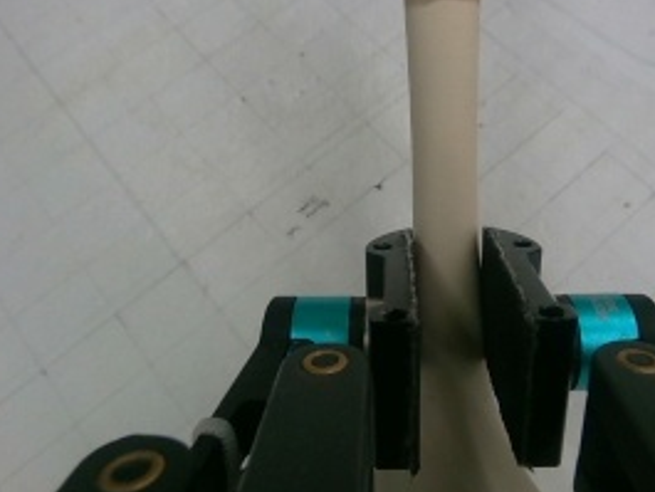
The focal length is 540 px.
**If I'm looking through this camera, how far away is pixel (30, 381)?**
15.9 centimeters

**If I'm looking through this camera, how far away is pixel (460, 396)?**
9.8 centimeters

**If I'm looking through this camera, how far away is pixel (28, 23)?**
21.4 centimeters

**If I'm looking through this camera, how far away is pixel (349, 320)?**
8.3 centimeters

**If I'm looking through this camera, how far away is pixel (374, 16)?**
19.2 centimeters

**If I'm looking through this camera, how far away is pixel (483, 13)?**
18.5 centimeters

